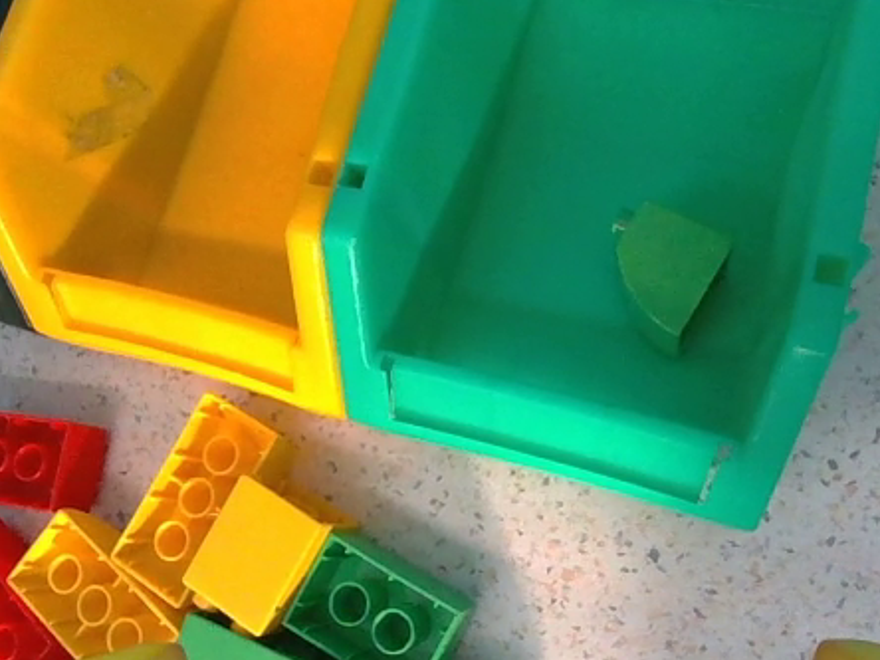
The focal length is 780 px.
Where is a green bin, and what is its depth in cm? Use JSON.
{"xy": [544, 417], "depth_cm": 20.8}
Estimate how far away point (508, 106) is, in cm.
26.7
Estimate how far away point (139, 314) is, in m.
0.244
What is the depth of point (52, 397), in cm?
29.8
